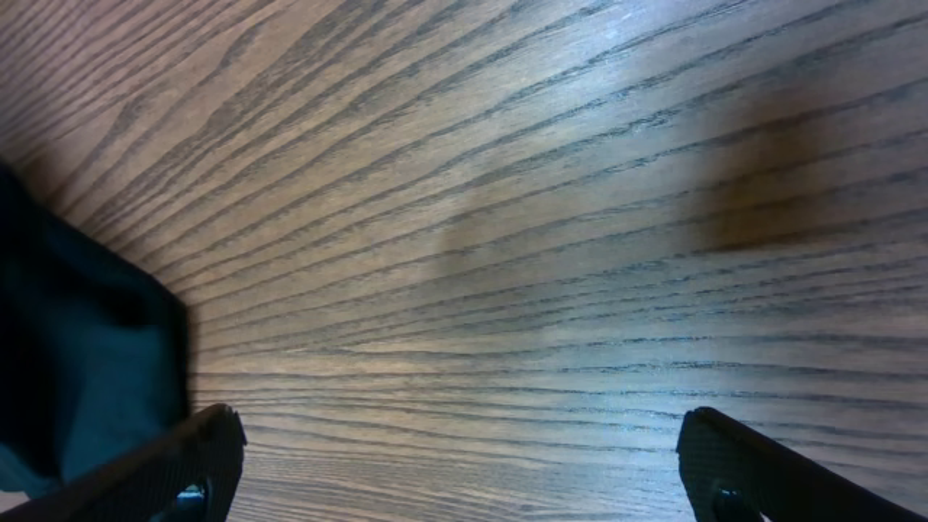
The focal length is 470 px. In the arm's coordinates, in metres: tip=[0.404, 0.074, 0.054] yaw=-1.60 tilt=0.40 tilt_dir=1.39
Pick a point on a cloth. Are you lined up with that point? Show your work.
Cloth: at (92, 318)
Going straight down, the gripper lands at: (536, 304)
Gap right in the picture ≈ -0.228 m
Gap up in the picture ≈ -0.050 m
Picture right, in the arm's axes = (cos(yaw), sin(yaw)) = (cos(-1.60), sin(-1.60)) = (-0.029, -1.000)
Picture up, in the arm's axes = (-sin(yaw), cos(yaw)) = (1.000, -0.029)
Move = gap right * picture right + gap up * picture up = -0.228 * (-0.029, -1.000) + (-0.050) * (1.000, -0.029) = (-0.043, 0.229) m
New position = tip + move = (0.404, 0.074) + (-0.043, 0.229) = (0.361, 0.303) m
Length of the move = sqrt((-0.043)^2 + 0.229^2) = 0.233 m
Lined up (within 0.02 m)? 0.233 >= 0.02, so no
